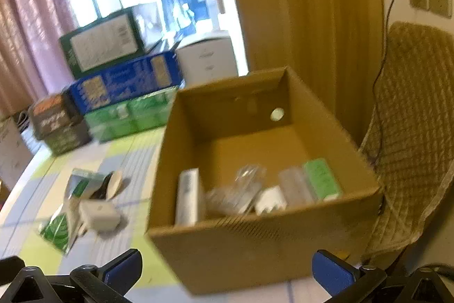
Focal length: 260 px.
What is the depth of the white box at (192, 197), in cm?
33.3
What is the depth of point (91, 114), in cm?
58.3
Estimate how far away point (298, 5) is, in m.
0.60
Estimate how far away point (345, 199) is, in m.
0.20
